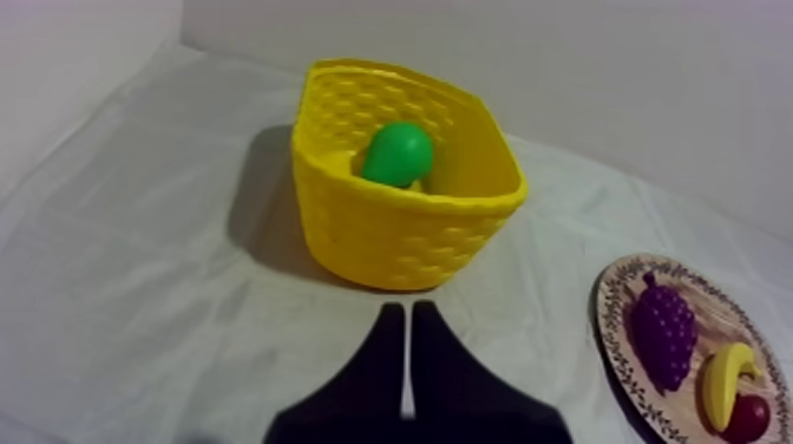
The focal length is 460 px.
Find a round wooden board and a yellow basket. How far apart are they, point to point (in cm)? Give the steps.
Round wooden board: at (670, 410), depth ≈ 34.7 cm
Yellow basket: at (392, 236), depth ≈ 32.4 cm
Difference across the image ≈ 31.0 cm
Depth difference = 34.7 - 32.4 = 2.3 cm
Distance = √(difference across the image² + depth difference²) = √(31.0² + 2.3²) = 31.1 cm
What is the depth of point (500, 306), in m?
0.411
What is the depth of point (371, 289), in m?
0.381
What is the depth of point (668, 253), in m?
0.577
